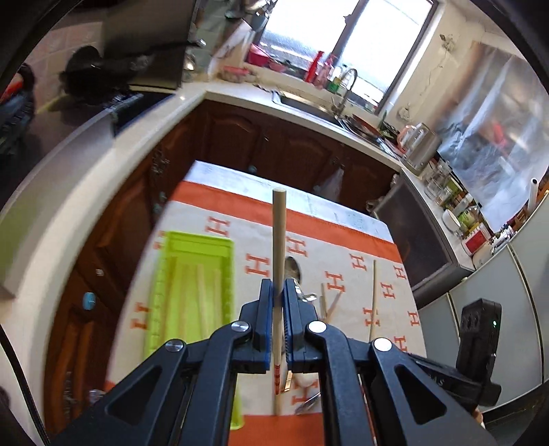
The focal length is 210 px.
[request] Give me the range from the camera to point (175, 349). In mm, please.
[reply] 63 mm
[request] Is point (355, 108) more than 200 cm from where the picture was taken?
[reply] No
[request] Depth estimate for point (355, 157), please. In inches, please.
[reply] 38.5 in
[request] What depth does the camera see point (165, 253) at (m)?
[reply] 0.313 m
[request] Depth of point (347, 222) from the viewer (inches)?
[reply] 23.8 in
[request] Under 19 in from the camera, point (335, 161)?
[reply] No
